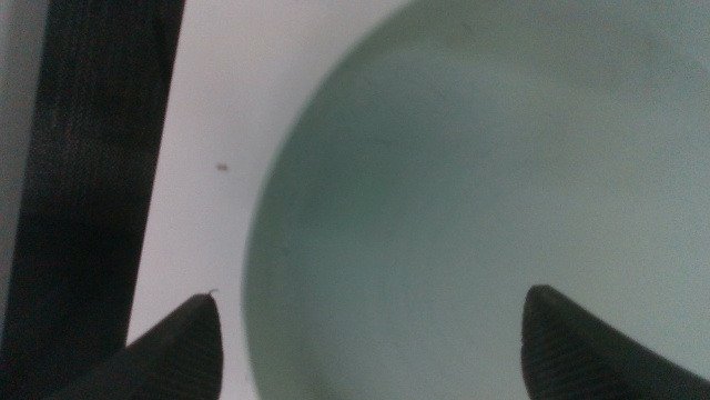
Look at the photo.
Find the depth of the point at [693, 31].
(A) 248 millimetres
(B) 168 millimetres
B

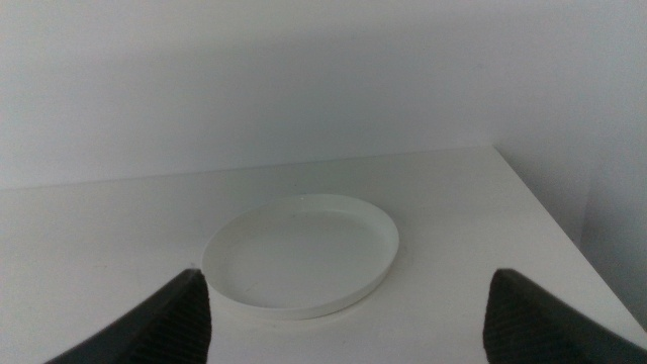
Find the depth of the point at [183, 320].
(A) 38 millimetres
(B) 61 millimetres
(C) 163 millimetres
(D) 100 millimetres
D

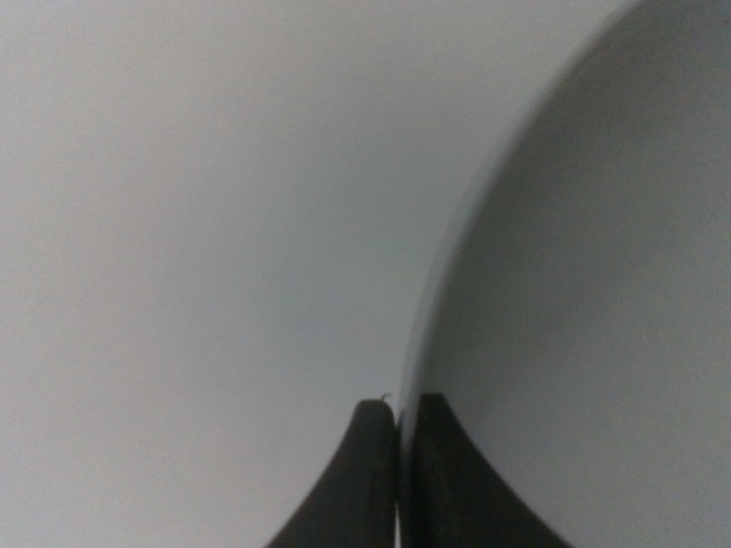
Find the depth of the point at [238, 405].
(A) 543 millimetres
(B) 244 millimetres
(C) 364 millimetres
B

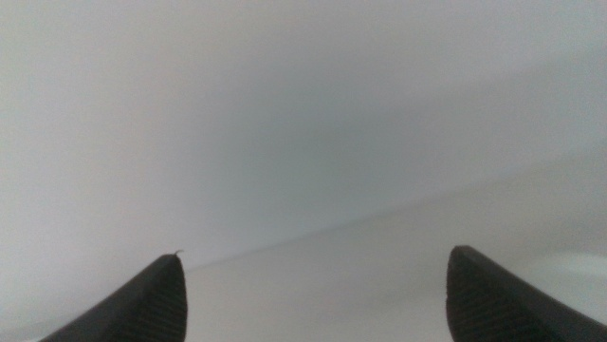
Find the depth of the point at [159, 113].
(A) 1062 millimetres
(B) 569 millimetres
B

